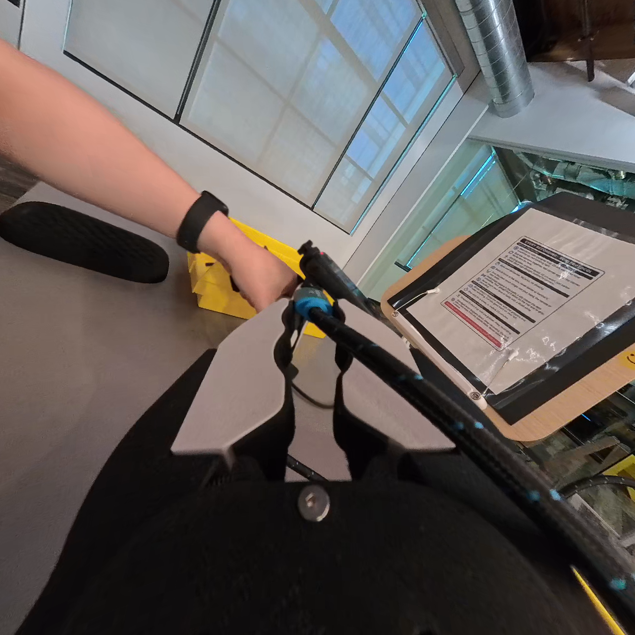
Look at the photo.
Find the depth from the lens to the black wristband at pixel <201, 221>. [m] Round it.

~0.29m

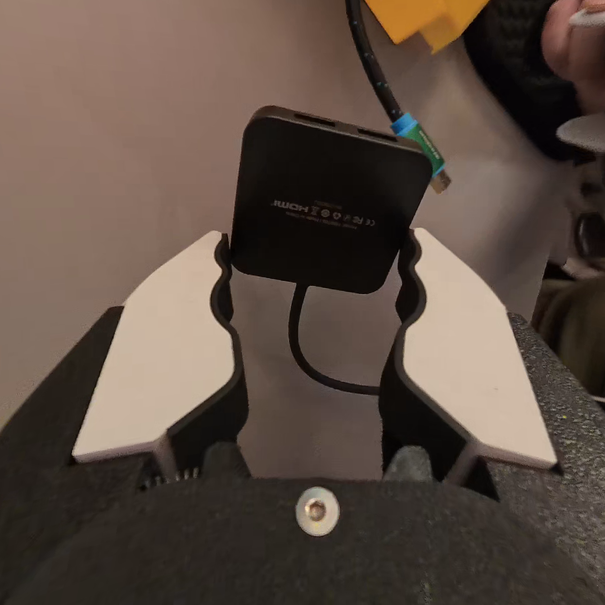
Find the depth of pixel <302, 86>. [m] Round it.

~0.21m

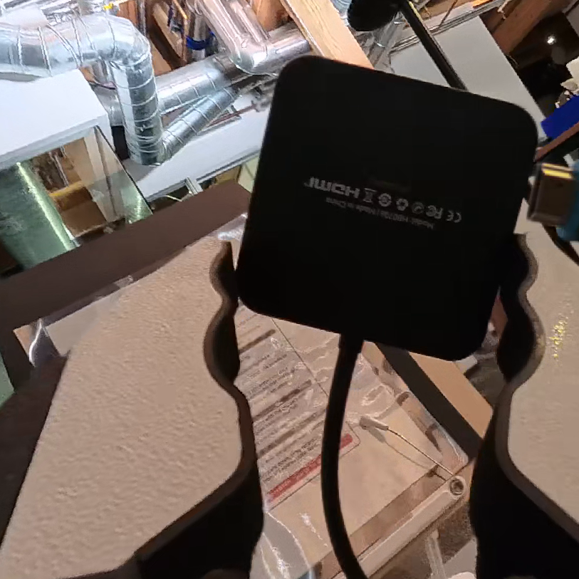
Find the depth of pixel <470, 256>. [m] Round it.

~0.12m

